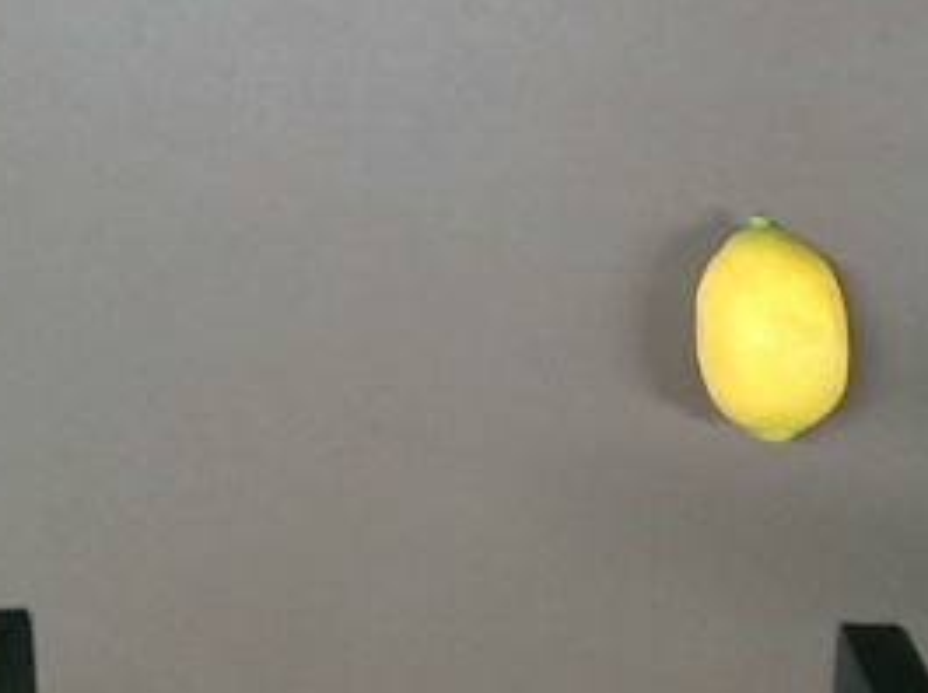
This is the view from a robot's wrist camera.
1. If the fingers spread to 30 millimetres, is the lemon too wide for them? Answer yes or no.
yes
2. left or right: which way must the lemon shift to be centred horizontally in the frame?
left
